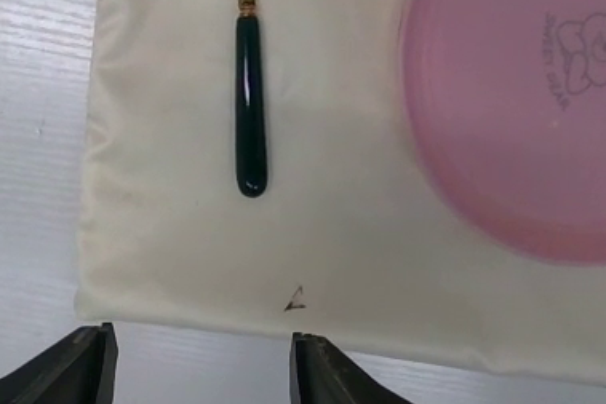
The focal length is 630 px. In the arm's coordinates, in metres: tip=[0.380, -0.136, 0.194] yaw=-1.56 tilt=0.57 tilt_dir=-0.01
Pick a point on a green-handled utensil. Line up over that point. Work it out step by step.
Green-handled utensil: at (251, 95)
Where the gripper would land: (210, 201)
Offset right in the image: about 0.020 m
Offset up in the image: about 0.052 m
Image right, in the arm's axes = (cos(yaw), sin(yaw)) = (cos(-1.56), sin(-1.56)) = (0.011, -1.000)
Image up, in the arm's axes = (-sin(yaw), cos(yaw)) = (1.000, 0.011)
Move = offset right * image right + offset up * image up = 0.020 * (0.011, -1.000) + 0.052 * (1.000, 0.011) = (0.052, -0.019) m
Target = tip + move = (0.380, -0.136) + (0.052, -0.019) = (0.432, -0.155) m
Distance to move = sqrt(0.052^2 + (-0.019)^2) = 0.055 m
Lined up to begin with (within 0.02 m)? 0.055 >= 0.02, so no
